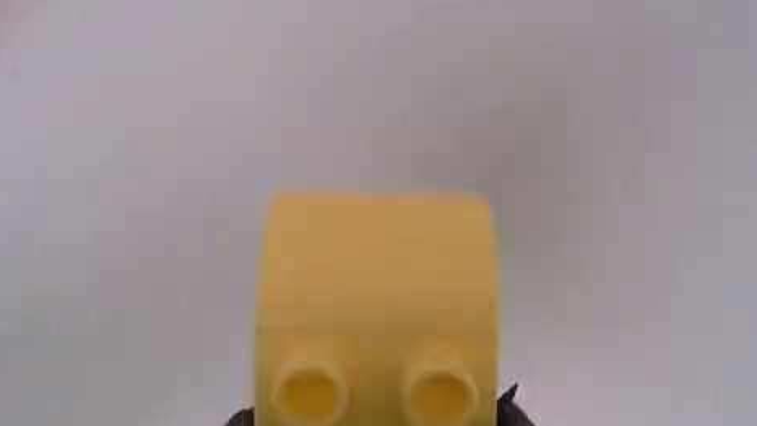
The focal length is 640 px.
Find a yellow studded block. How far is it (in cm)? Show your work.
Pixel: (376, 339)
Endpoints: (255, 373), (495, 376)
Apparent size = √((495 − 255)² + (376 − 373)²) = 240 px
Real size ≈ 3.1 cm
Distance from the camera = focal length × real size / apparent size = 640 × 3.1 / 240 = 8.3 cm
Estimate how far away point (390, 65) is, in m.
0.195
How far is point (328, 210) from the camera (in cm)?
9.4
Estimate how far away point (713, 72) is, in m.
0.177
